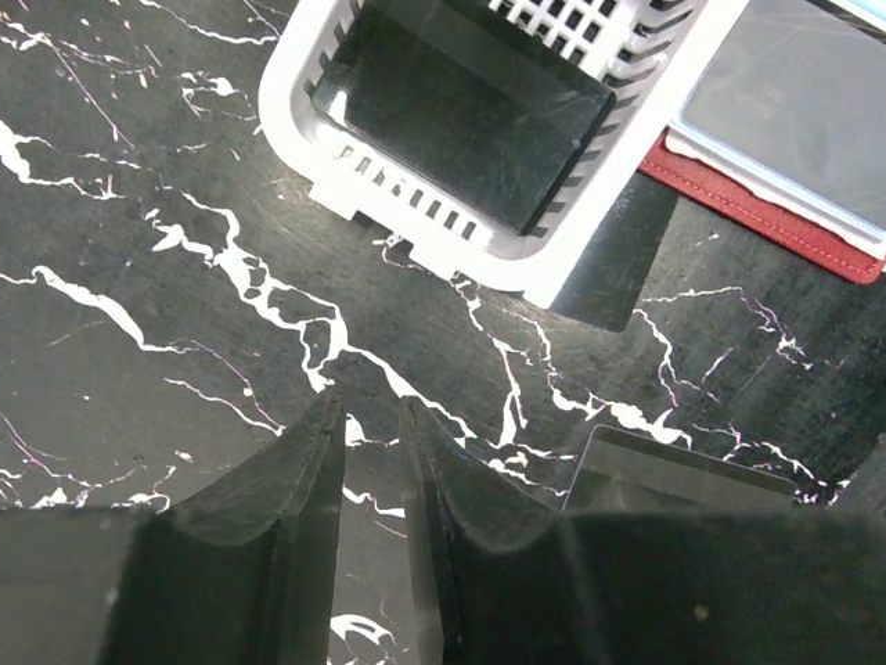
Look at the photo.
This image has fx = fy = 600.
To line up sideways with the red card holder at (691, 176), should the gripper move to the left or to the right?
Answer: right
For the white basket at (643, 42) to reach the red card holder at (691, 176), which vertical direction in the image does it need to move?
Answer: down
Would the dark VIP card at (817, 97) be close enough for the gripper if its fingertips can move just 50 cm?
Answer: yes
To reach the white basket at (643, 42), which way would the dark VIP card at (817, 97) need to slide across the image, right or left?
Answer: left
